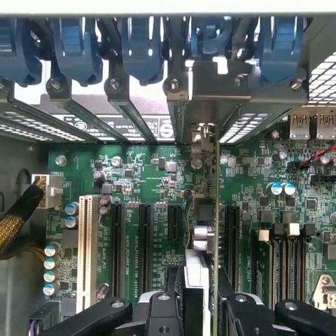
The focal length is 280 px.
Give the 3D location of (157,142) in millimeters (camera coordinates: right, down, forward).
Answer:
(-7, -18, 203)

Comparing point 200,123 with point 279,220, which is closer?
point 200,123

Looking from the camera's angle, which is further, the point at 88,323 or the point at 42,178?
the point at 42,178

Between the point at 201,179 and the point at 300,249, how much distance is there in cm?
8.6

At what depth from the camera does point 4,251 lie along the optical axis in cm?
14.3

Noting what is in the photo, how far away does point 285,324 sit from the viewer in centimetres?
8.6

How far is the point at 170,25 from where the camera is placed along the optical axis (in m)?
0.083

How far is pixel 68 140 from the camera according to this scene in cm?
19.5

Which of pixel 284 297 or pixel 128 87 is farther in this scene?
pixel 284 297

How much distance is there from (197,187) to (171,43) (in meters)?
0.126

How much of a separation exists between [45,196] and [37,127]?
54mm

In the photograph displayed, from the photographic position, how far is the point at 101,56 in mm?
89

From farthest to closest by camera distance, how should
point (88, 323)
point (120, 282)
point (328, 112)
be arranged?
point (120, 282) → point (328, 112) → point (88, 323)

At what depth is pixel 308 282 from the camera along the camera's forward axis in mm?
192

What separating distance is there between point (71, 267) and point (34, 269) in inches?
1.00

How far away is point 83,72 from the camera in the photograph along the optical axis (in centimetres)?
8.5

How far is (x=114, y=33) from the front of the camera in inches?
3.37

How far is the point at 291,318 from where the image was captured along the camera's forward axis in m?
0.084

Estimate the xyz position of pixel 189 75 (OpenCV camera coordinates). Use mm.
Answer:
(7, -31, 93)

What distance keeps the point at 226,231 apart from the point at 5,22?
0.170 m

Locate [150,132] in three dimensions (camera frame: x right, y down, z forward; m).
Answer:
(-0.011, -0.021, 0.167)

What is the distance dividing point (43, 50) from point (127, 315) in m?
0.092

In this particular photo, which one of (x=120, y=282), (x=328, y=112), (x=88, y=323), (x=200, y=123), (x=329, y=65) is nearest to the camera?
(x=88, y=323)
